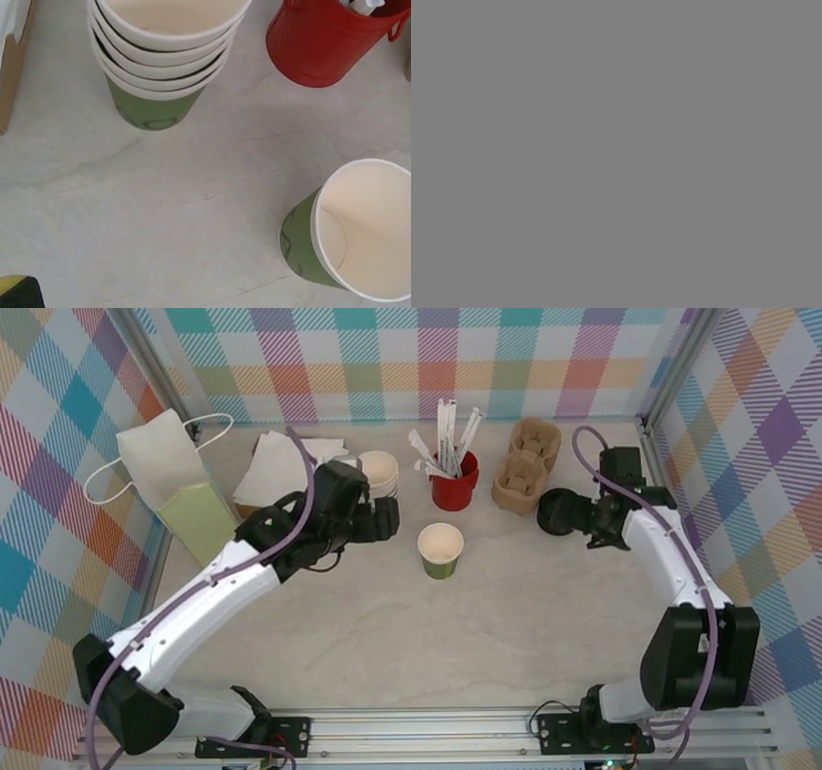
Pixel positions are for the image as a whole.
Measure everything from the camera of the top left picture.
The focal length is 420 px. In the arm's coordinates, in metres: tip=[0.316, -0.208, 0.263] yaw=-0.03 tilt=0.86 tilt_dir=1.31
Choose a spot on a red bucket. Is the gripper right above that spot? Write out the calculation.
Red bucket: pixel (337, 33)
Where the gripper would land: (146, 301)
Offset right in the picture: about 0.129 m
Offset up in the picture: about 0.195 m
Picture right, in the arm's axes = (cos(yaw), sin(yaw)) = (cos(-0.03), sin(-0.03)) = (1.000, -0.030)
Picture up, in the arm's axes = (-sin(yaw), cos(yaw)) = (0.030, 1.000)
Move = offset right * picture right + offset up * picture up = 0.129 * (1.000, -0.030) + 0.195 * (0.030, 1.000) = (0.135, 0.191) m
Target = tip + move = (0.316, -0.208) + (0.135, 0.191) = (0.451, -0.017) m
Length of the move = sqrt(0.135^2 + 0.191^2) = 0.234 m
Lined up (within 0.02 m)? 0.234 >= 0.02, so no
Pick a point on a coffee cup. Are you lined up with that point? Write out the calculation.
Coffee cup: pixel (374, 228)
Where the gripper would land: (146, 301)
Offset right in the picture: about 0.174 m
Offset up in the picture: about 0.052 m
Picture right, in the arm's axes = (cos(yaw), sin(yaw)) = (cos(-0.03), sin(-0.03)) = (1.000, -0.030)
Picture up, in the arm's axes = (-sin(yaw), cos(yaw)) = (0.030, 1.000)
Move = offset right * picture right + offset up * picture up = 0.174 * (1.000, -0.030) + 0.052 * (0.030, 1.000) = (0.176, 0.047) m
Target = tip + move = (0.316, -0.208) + (0.176, 0.047) = (0.492, -0.161) m
Length of the move = sqrt(0.176^2 + 0.047^2) = 0.182 m
Lined up (within 0.02 m)? 0.182 >= 0.02, so no
